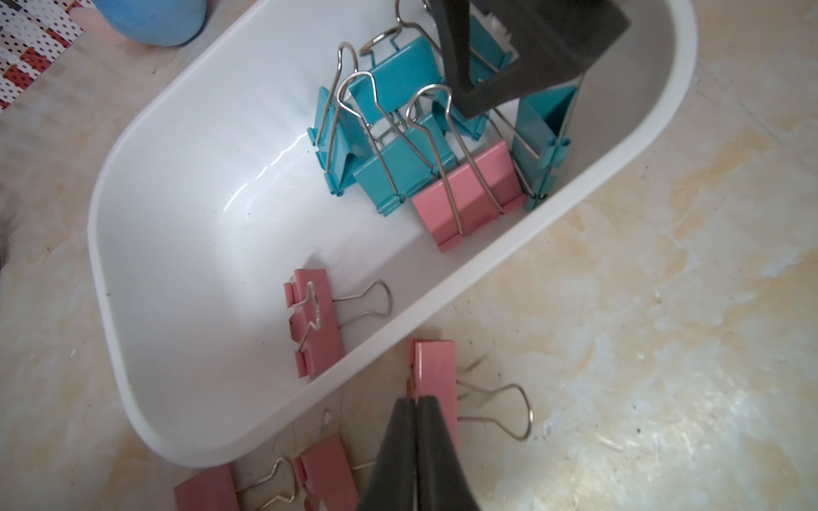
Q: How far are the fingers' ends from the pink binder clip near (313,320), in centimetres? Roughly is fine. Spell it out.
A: eight centimetres
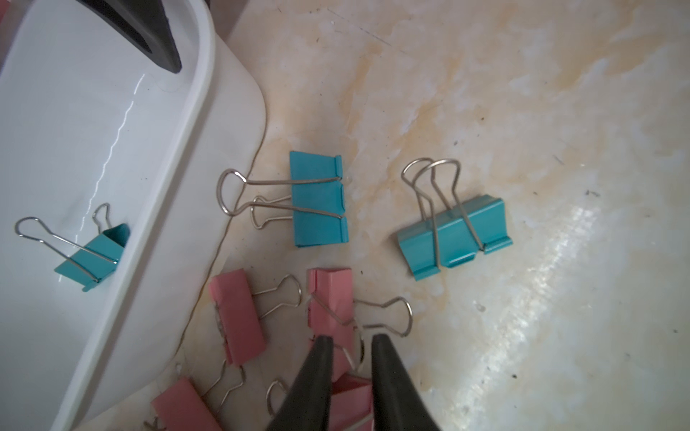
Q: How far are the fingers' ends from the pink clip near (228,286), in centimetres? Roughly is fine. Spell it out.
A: nine centimetres
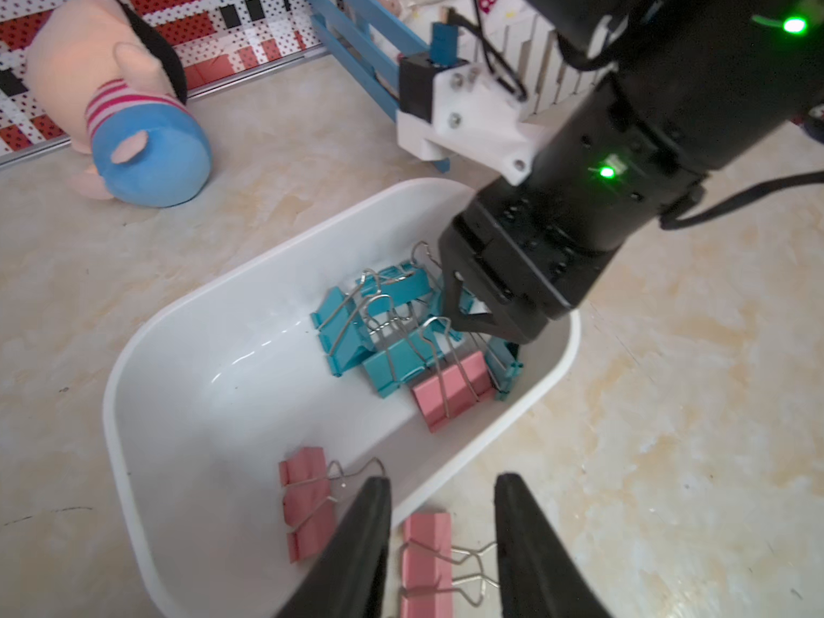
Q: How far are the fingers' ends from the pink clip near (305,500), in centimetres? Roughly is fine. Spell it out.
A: fifteen centimetres
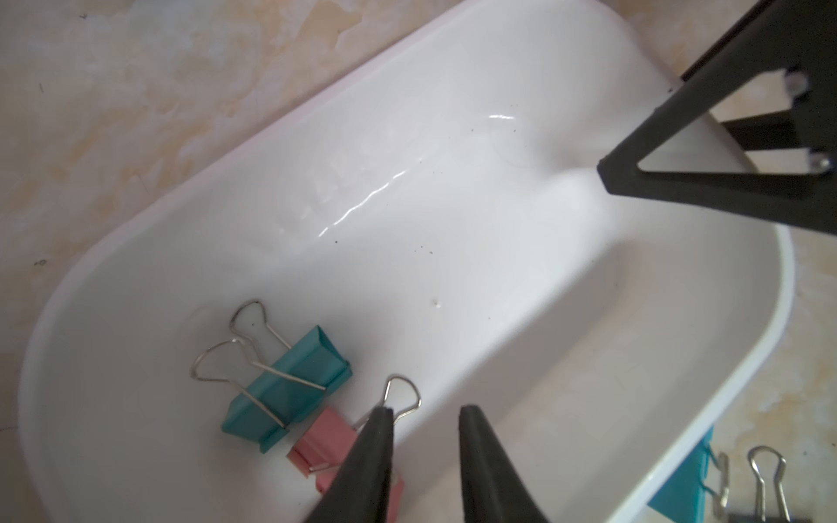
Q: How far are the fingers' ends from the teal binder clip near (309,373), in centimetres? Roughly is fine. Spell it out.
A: seven centimetres
